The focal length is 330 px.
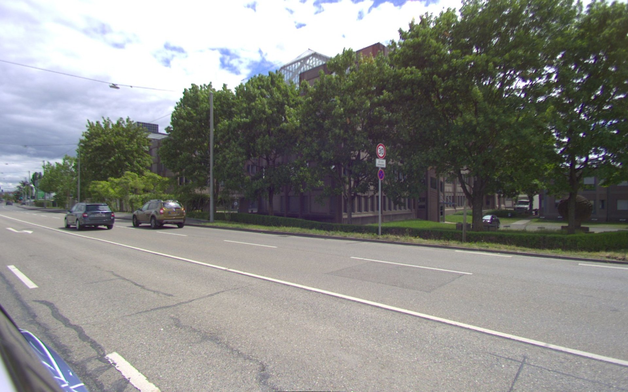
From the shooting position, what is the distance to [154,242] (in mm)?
12265

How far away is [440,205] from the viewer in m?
42.2

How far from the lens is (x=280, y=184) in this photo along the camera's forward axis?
24.0 metres

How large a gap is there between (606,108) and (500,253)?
17167mm

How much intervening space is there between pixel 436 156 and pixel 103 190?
42635mm

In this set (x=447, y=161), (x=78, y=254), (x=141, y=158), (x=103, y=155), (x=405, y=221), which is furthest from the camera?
(x=141, y=158)

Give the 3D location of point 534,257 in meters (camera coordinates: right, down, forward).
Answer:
(6.33, 1.72, 9.18)

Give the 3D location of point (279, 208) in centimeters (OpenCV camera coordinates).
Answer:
(-343, 155, 3784)

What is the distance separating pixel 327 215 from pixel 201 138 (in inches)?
542

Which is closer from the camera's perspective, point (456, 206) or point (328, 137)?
point (328, 137)

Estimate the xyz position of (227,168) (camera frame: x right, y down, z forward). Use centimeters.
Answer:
(-576, -181, 2316)

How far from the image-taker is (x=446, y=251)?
1022 cm

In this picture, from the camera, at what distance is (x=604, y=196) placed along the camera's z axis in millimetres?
38319

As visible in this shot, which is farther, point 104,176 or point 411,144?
point 104,176

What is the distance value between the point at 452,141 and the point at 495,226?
34.7 feet

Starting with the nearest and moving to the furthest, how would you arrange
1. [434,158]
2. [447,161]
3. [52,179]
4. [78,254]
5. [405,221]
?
[78,254] → [434,158] → [447,161] → [405,221] → [52,179]

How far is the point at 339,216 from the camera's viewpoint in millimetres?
31532

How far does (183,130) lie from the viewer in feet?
91.6

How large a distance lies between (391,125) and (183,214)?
13.4 meters

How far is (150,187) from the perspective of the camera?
120 ft

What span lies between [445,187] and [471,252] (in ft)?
118

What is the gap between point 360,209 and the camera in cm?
3422

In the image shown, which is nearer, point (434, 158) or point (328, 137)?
point (434, 158)
